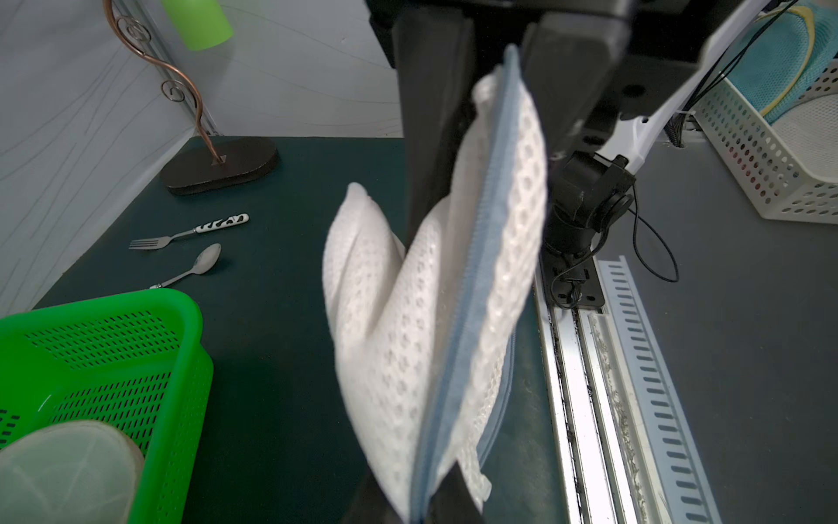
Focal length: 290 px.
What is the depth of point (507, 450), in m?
0.297
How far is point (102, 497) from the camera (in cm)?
27.3
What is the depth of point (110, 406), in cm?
33.3
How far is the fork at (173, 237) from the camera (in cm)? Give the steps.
True size ≈ 19.1 cm
Edges: (129, 248), (248, 219)
Size in pixels = sqrt((248 - 129)^2 + (248 - 219)^2) = 122 px
Depth = focal length * true size / size in pixels = 290 * 19.1 / 122 = 45.4 cm
